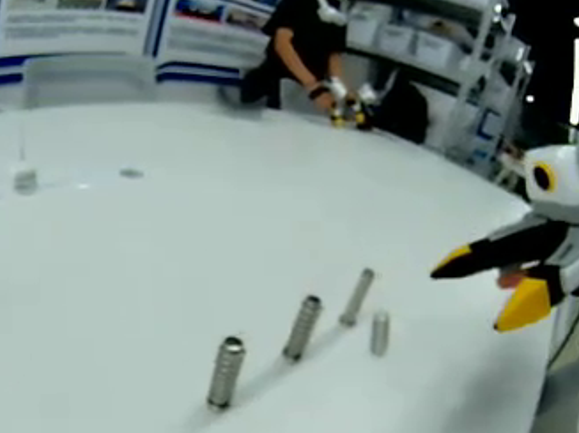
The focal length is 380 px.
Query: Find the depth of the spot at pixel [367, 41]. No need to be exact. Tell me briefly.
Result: Seen from the camera, the spot at pixel [367, 41] lies at a depth of 263 cm.
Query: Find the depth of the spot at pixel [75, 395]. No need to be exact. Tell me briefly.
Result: Seen from the camera, the spot at pixel [75, 395] lies at a depth of 19 cm.
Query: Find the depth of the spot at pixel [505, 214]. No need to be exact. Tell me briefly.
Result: Seen from the camera, the spot at pixel [505, 214] lies at a depth of 108 cm.
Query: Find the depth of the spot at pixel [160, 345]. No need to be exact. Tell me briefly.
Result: Seen from the camera, the spot at pixel [160, 345] lies at a depth of 25 cm.
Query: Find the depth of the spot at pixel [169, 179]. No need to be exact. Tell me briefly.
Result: Seen from the camera, the spot at pixel [169, 179] lies at a depth of 55 cm.
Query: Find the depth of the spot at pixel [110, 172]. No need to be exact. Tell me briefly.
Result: Seen from the camera, the spot at pixel [110, 172] lies at a depth of 52 cm.
